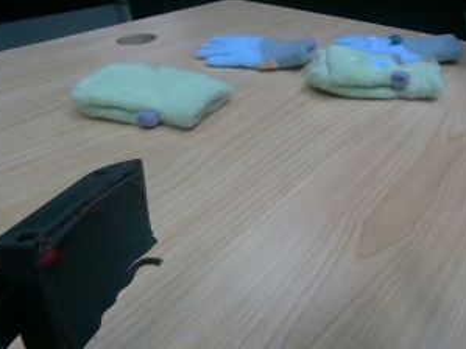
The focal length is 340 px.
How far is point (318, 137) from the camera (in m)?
0.24
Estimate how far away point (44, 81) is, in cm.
32.4
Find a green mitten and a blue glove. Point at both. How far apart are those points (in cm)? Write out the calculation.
Green mitten: pixel (150, 94), depth: about 25.8 cm
Blue glove: pixel (256, 50), depth: about 36.0 cm
Offset across the image: about 9.9 cm
Depth offset = 36.0 - 25.8 = 10.2 cm
Total distance = sqrt(offset across the image^2 + depth offset^2) = sqrt(9.9^2 + 10.2^2) = 14.2 cm
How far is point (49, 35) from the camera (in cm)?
142.1
